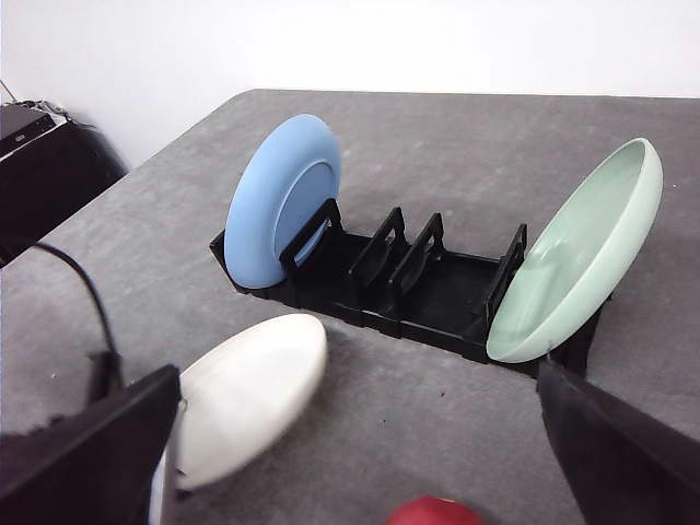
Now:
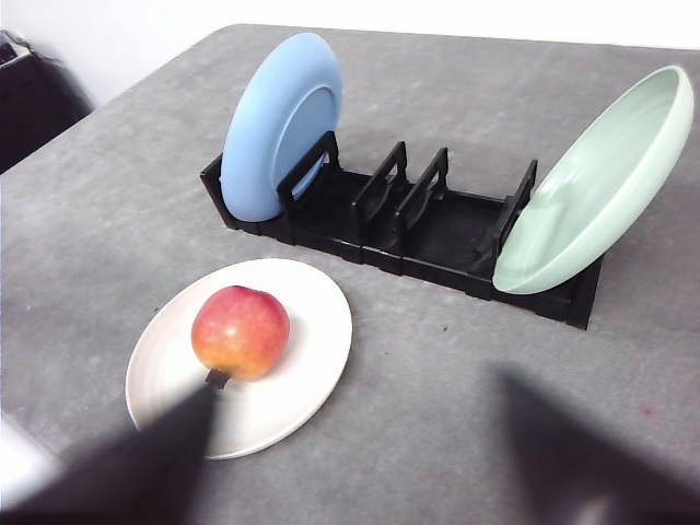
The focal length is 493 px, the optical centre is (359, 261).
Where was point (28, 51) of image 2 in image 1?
[66, 120]
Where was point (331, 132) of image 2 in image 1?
[332, 200]
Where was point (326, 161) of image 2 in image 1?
[329, 225]
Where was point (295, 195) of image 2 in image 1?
[298, 261]
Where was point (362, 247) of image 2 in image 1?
[361, 311]
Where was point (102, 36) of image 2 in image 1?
[131, 104]
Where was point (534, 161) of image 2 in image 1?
[523, 225]
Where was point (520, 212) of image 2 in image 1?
[514, 273]
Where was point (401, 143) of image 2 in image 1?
[397, 209]
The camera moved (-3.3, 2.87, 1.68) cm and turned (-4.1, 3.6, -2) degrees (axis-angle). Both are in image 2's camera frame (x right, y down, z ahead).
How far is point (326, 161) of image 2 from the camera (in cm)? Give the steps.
Same point in image 1: (329, 225)
Lens distortion: small
Without the rotation = (329, 225) rotated by (4.1, -3.6, 2) degrees = (299, 187)
Disparity in x = 299 - 326 = -27 px
Pixels from centre = 299 - 359 = -60 px
Depth = (focal length * move right - pixels from centre * move ahead) / disparity = (493 * (-3.3) - (-60) * 1.68) / (-27) = (-1626.9 - (-100.8)) / (-27) = -1526.1 / (-27) = 56.5 cm
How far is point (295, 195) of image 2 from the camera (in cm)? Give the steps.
Same point in image 1: (298, 261)
Lens distortion: small
Without the rotation = (298, 261) rotated by (4.1, -3.6, 2) degrees = (267, 223)
Disparity in x = 267 - 295 = -28 px
Pixels from centre = 267 - 359 = -92 px
Depth = (focal length * move right - pixels from centre * move ahead) / disparity = (493 * (-3.3) - (-92) * 1.68) / (-28) = (-1626.9 - (-154.56)) / (-28) = -1472.34 / (-28) = 52.6 cm
